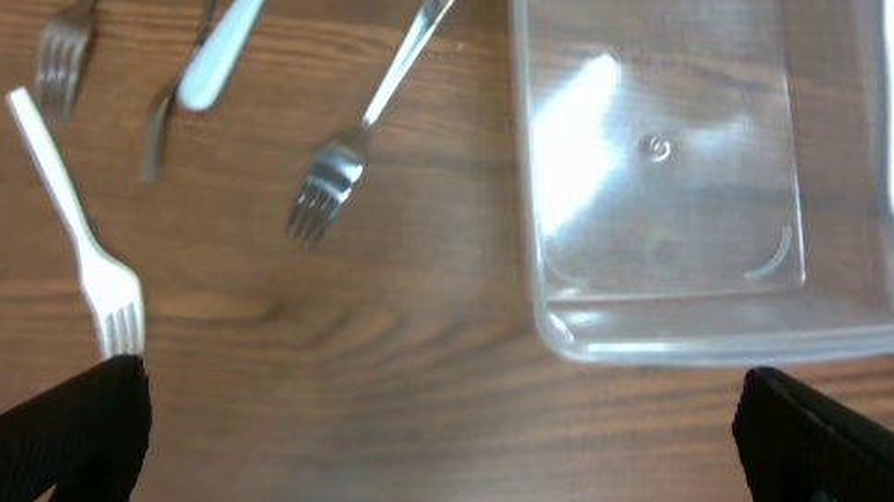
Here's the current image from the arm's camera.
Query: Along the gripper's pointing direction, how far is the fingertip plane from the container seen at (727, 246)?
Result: ~21.8 centimeters.
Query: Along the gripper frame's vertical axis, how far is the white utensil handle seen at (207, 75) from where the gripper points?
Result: 2.7 centimeters down.
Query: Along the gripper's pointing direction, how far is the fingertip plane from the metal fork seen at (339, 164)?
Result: ~23.4 centimeters.
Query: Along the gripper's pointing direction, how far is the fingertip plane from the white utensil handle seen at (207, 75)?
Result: ~25.5 centimeters.
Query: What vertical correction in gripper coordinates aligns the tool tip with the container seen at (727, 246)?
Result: 11.5 centimeters down.
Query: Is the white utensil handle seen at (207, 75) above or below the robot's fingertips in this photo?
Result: Above.
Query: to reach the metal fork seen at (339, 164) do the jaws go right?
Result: No.
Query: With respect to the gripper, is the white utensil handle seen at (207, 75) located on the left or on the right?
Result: Left.
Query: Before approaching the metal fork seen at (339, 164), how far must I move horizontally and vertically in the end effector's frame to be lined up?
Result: 5.9 centimeters to the left / 7.2 centimeters down.
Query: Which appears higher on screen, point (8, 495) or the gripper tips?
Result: The gripper tips.
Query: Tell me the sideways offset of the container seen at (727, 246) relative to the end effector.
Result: 16.0 centimeters to the right.
